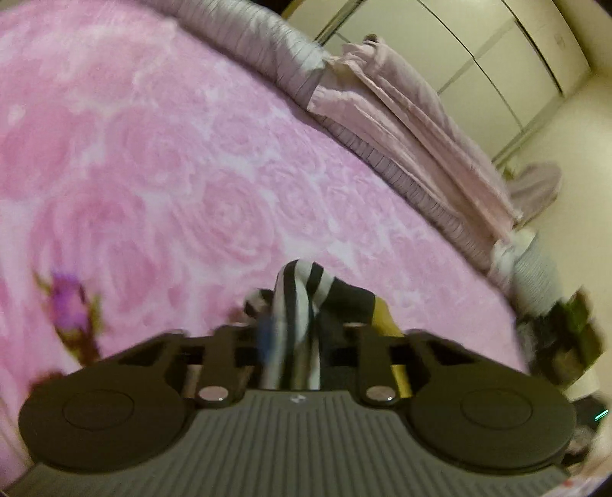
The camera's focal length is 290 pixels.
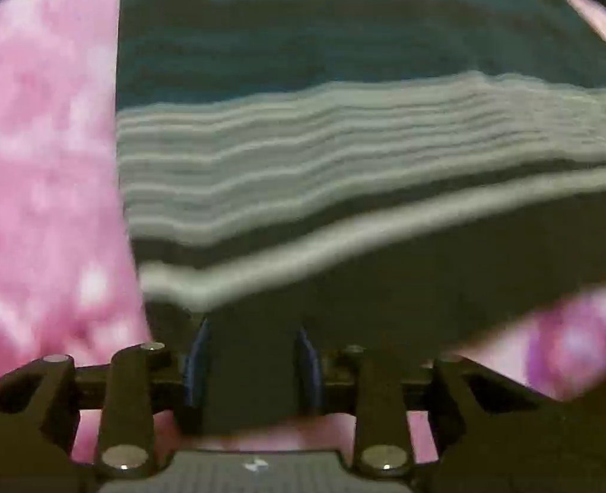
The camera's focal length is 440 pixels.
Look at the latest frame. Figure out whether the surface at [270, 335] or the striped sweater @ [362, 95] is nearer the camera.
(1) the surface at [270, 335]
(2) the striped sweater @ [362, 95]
1
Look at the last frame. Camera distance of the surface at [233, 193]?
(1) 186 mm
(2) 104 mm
1
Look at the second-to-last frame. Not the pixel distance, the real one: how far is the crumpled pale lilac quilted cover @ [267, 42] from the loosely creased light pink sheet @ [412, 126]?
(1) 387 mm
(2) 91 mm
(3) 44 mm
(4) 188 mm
1
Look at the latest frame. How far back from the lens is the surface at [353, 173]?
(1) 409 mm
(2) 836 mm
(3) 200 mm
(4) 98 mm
3
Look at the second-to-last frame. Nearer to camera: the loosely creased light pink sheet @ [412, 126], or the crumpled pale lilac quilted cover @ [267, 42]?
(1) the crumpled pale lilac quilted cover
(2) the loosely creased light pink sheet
1
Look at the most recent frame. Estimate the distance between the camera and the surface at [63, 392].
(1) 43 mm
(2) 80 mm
2
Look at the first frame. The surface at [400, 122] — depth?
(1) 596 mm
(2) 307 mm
1
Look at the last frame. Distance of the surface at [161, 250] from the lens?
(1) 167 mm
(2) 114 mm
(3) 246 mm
1
